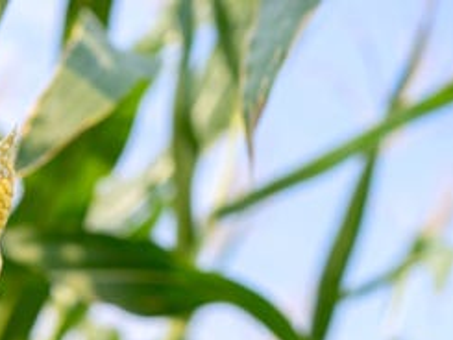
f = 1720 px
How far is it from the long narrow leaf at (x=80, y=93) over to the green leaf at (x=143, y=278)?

0.212 m

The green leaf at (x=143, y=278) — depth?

1.276 m

